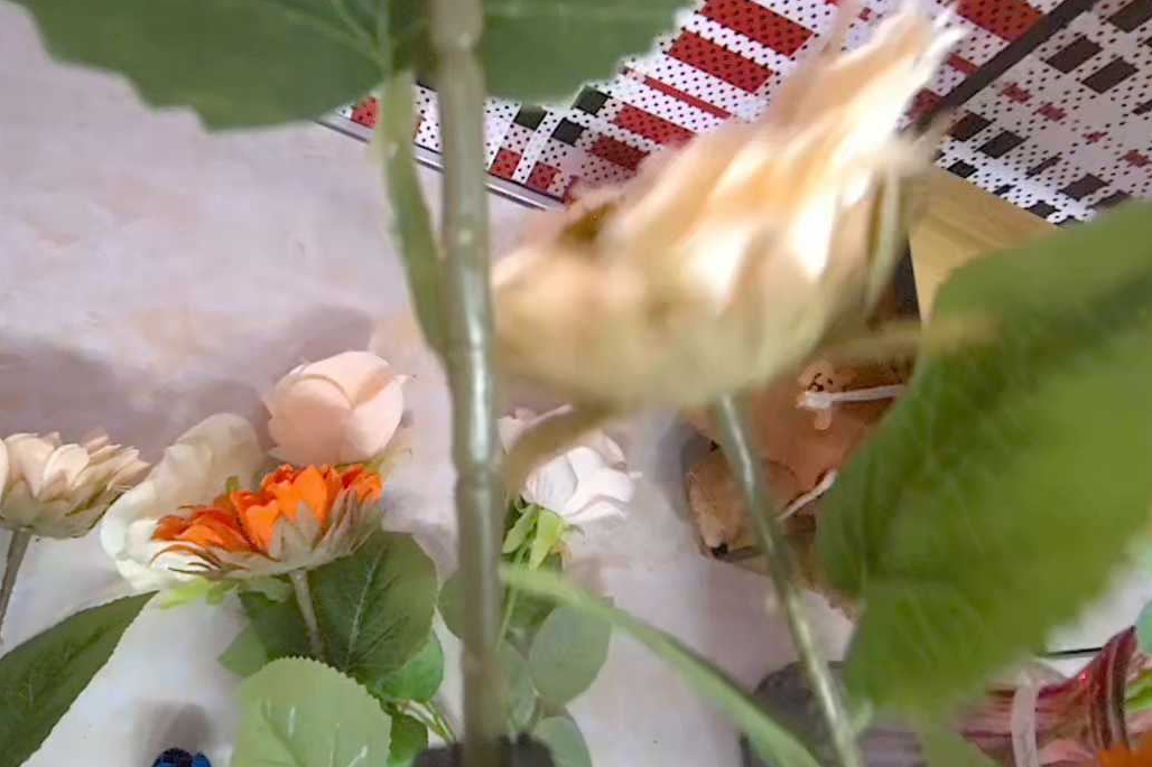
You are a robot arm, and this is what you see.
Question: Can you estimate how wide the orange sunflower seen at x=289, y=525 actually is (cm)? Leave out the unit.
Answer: 3.8

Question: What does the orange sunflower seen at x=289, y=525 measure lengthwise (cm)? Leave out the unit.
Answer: 8.9

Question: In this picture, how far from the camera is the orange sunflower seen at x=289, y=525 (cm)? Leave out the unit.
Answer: 31.6

